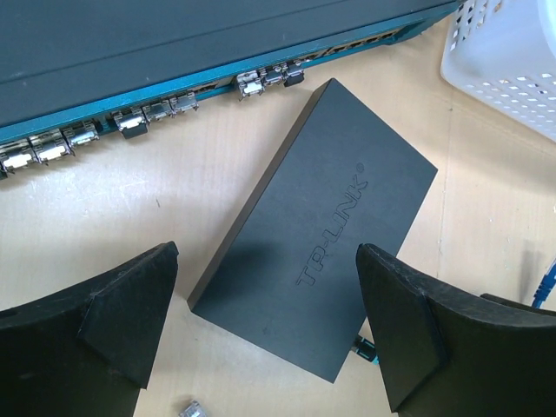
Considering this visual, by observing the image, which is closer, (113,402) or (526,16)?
(113,402)

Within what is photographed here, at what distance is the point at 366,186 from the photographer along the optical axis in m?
0.212

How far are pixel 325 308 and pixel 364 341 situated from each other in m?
0.048

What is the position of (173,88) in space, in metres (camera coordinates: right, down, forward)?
(-0.049, -0.057, 0.154)

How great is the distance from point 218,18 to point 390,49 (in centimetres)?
14.4

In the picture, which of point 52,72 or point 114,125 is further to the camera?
point 114,125

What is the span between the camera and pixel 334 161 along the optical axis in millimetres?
204

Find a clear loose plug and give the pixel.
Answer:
(191, 408)

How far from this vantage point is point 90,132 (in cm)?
16.1

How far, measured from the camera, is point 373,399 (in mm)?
244

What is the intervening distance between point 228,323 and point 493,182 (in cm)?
24.9

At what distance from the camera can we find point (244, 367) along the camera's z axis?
21.0cm

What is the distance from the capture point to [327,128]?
0.663ft

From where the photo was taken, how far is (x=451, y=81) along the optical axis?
256 mm

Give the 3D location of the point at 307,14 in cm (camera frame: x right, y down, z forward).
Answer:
(1.4, -10.5, 17.7)

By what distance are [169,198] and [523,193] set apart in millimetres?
299

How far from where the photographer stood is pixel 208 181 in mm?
201

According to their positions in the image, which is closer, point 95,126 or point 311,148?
point 95,126
